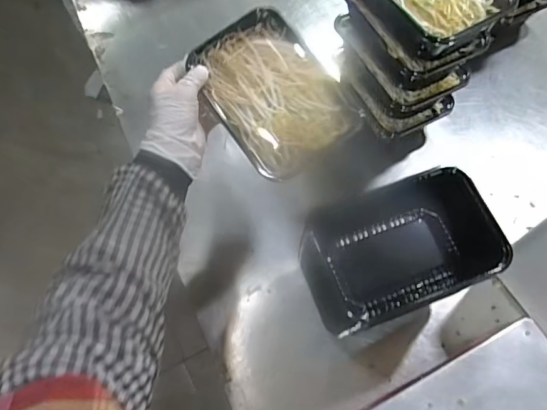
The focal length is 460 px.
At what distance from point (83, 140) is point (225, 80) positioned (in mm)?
1412

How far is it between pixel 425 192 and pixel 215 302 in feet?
0.992

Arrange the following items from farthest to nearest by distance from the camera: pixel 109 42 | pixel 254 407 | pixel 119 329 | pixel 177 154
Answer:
pixel 109 42 > pixel 254 407 > pixel 177 154 > pixel 119 329

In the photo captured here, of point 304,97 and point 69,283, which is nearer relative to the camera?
point 69,283

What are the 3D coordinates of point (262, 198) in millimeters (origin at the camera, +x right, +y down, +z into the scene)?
(-16, -9, 679)

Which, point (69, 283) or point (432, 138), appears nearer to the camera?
point (69, 283)

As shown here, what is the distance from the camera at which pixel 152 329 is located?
0.371 meters

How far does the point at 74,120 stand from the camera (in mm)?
1743

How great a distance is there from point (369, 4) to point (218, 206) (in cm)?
34.3

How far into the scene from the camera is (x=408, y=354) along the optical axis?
0.586 meters

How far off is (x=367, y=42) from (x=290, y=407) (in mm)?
484

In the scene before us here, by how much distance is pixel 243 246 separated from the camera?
0.641 m

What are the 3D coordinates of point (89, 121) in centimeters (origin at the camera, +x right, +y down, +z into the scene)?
(-69.4, -31.5, 174.4)

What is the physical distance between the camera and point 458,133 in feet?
2.378

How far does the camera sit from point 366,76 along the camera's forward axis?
25.08 inches

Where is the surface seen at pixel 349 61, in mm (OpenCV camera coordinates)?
(108, -204, 649)

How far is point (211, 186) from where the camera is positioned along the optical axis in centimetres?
71.2

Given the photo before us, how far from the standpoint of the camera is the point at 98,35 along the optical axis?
0.814 metres

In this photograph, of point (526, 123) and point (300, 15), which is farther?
point (300, 15)

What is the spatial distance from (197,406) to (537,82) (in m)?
1.175

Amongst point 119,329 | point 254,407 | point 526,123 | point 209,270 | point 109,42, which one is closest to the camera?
point 119,329

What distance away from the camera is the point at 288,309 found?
1.994 feet

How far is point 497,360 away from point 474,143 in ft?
1.196
